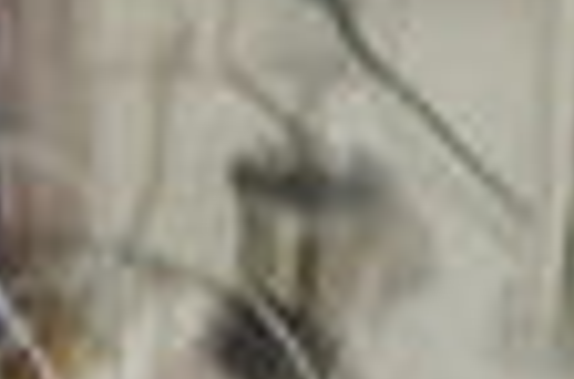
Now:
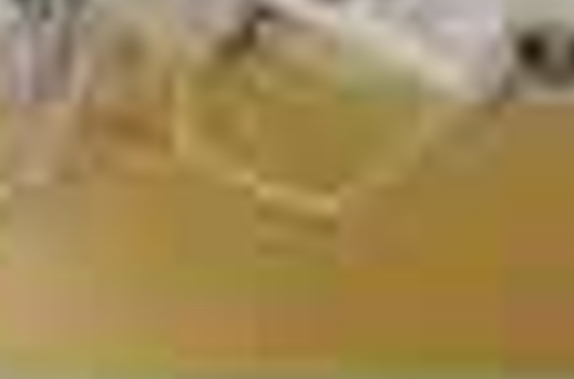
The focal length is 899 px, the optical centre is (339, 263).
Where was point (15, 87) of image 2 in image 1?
out of view
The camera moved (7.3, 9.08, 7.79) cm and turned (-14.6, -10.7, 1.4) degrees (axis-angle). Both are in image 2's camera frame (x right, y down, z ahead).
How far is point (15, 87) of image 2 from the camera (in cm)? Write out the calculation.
Match in image 1: out of view, so can't triangulate
Estimated depth ≈ 41.6 cm
